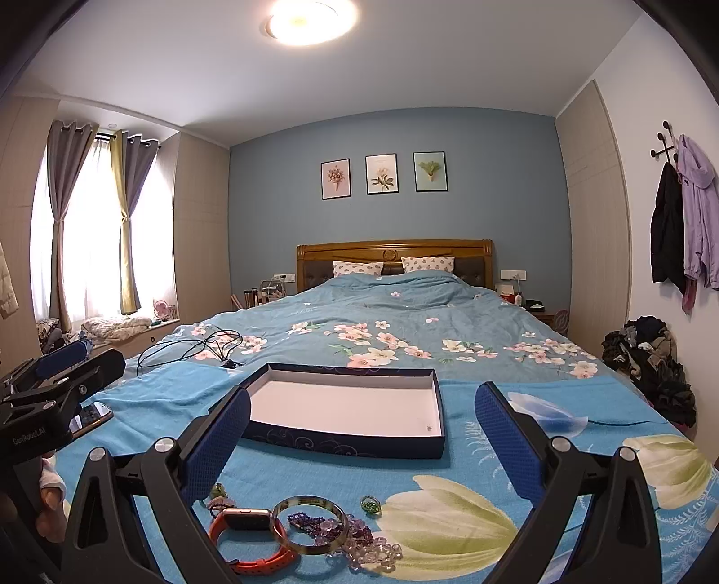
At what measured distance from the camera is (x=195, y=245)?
238.5cm

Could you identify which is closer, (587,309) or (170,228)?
(587,309)

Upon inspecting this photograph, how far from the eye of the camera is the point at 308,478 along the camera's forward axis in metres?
0.245

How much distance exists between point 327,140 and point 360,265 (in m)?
1.377

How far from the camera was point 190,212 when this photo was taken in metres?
2.256

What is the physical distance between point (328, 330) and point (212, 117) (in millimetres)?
2502

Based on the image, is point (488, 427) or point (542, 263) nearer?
point (488, 427)

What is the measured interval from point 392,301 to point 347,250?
1009 millimetres

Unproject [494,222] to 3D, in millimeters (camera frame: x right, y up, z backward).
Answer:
(1195, 797, -2188)

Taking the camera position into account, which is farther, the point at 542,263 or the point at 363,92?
the point at 542,263

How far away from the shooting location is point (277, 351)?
0.767 m

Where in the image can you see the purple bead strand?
(314, 525)

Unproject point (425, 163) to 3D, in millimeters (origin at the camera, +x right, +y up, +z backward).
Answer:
(591, 1356, -2233)

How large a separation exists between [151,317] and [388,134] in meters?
2.877

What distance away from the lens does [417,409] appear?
37.2cm

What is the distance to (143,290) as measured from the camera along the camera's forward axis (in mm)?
2043

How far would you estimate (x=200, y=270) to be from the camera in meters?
2.484

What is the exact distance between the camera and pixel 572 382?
1.228 feet
